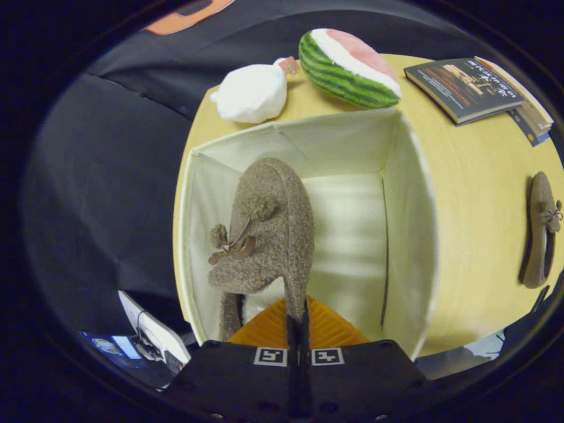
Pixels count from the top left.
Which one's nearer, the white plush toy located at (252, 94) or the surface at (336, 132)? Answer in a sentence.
Comparing the white plush toy located at (252, 94) with the surface at (336, 132), the nearer to the camera is the surface at (336, 132).

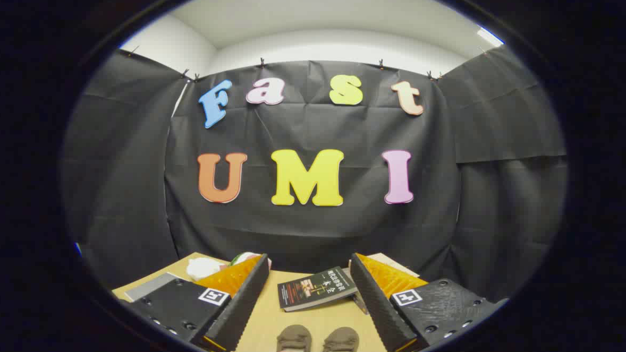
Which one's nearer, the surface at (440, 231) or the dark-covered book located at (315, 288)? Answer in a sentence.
Comparing the surface at (440, 231) with the dark-covered book located at (315, 288), the nearer to the camera is the dark-covered book located at (315, 288).

